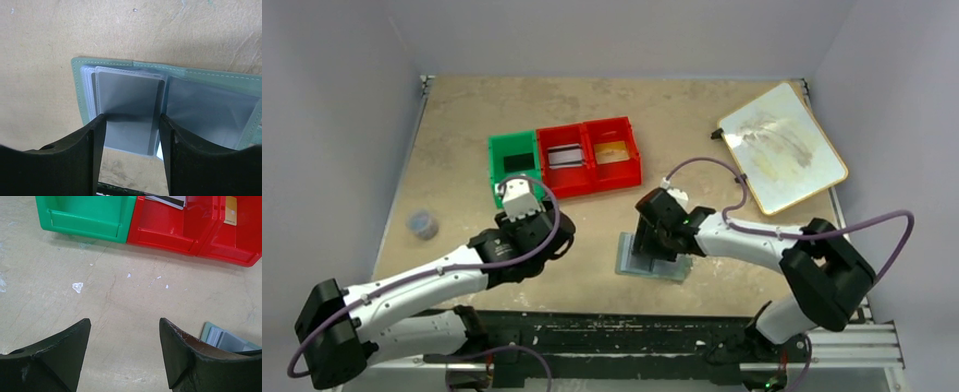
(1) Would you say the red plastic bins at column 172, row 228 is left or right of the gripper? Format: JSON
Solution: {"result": "right"}
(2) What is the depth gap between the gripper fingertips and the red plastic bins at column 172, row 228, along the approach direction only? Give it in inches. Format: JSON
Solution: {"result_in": 8.1}
